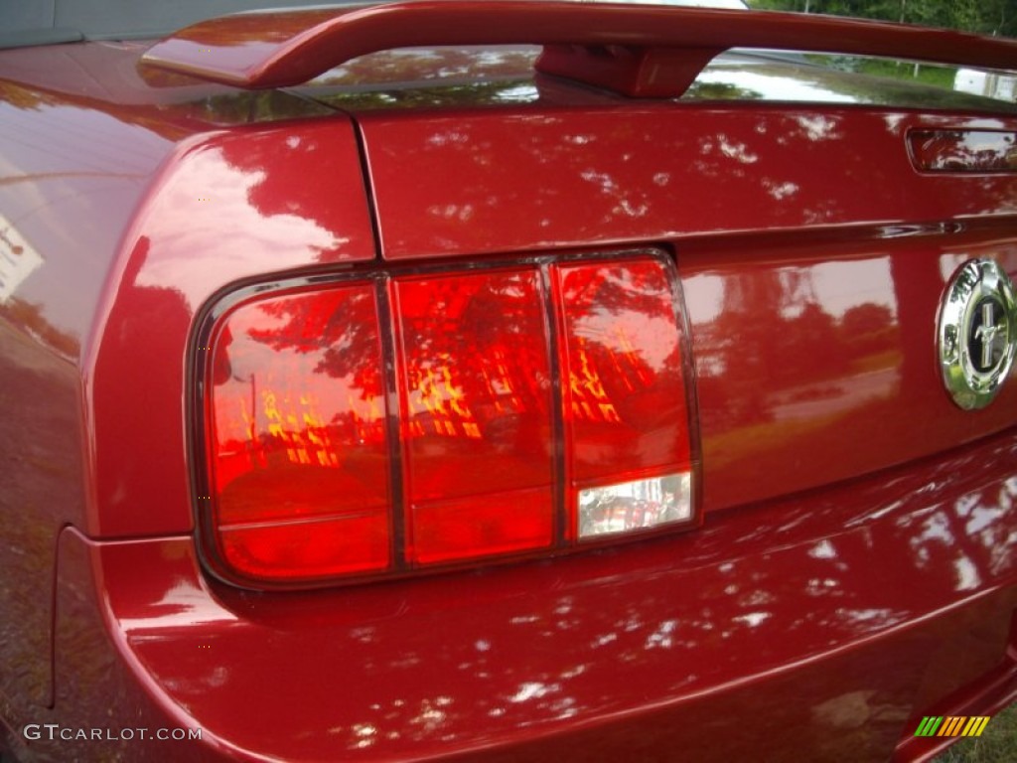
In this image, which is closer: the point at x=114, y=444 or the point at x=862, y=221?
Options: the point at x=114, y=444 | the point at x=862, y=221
the point at x=114, y=444

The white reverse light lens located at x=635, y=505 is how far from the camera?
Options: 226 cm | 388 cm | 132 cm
132 cm

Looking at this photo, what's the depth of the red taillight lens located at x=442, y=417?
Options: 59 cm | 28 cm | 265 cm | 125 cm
125 cm

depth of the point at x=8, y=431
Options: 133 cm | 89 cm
133 cm

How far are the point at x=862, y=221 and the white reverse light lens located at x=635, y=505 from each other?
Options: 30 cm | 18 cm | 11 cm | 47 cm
30 cm

